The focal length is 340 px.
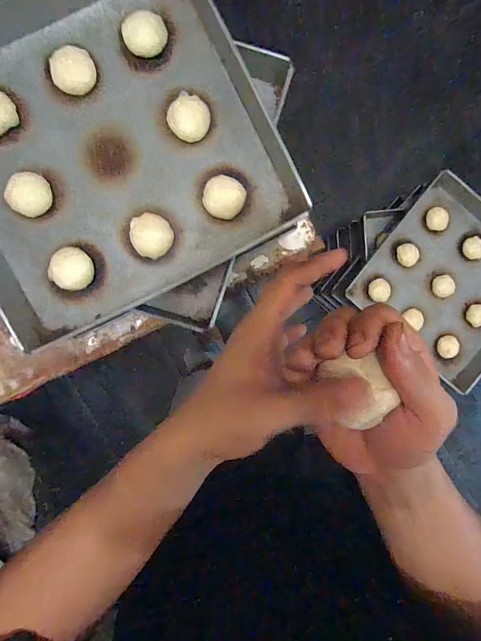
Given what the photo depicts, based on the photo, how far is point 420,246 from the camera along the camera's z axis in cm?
90.4

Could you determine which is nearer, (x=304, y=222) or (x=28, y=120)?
(x=28, y=120)

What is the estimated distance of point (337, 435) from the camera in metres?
0.24

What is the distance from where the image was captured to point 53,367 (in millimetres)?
640

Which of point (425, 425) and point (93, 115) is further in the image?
point (93, 115)

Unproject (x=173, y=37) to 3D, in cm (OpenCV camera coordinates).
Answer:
(-9.3, -39.2, 45.6)

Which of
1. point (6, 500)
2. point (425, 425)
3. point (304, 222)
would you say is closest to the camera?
point (425, 425)

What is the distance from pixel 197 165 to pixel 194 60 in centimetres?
14.3

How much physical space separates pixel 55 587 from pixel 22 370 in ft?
1.55

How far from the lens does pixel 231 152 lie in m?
0.47

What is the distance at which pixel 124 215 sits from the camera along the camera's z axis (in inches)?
19.23

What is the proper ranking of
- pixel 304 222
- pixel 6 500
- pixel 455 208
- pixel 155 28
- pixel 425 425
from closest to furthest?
pixel 425 425
pixel 155 28
pixel 304 222
pixel 455 208
pixel 6 500

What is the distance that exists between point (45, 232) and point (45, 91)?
189mm

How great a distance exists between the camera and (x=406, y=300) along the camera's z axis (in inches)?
36.16

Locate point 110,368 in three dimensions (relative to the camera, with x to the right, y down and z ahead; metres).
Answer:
(-0.236, 0.086, 0.642)

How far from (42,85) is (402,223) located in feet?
2.69

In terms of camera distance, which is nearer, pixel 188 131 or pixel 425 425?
pixel 425 425

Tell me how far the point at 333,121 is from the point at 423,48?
1.611ft

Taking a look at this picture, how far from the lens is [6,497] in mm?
1432

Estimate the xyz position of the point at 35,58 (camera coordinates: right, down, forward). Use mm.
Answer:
(-278, -357, 455)

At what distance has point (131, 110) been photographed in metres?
0.47

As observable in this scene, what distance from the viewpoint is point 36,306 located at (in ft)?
1.65

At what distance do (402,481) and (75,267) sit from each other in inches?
17.74
